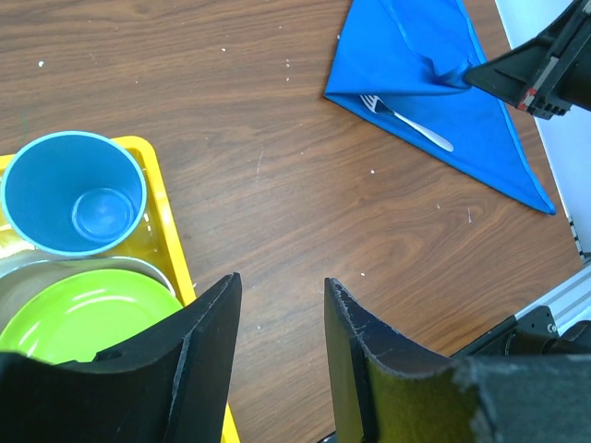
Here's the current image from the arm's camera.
Input: Straight-line distance, gripper fingertips to the fork at (x=370, y=101)?
Output: roughly 41.5 cm
Input: Which of the small round blue cup at (x=72, y=189) and the green plate at (x=93, y=309) is closer to the fingertips?
Output: the green plate
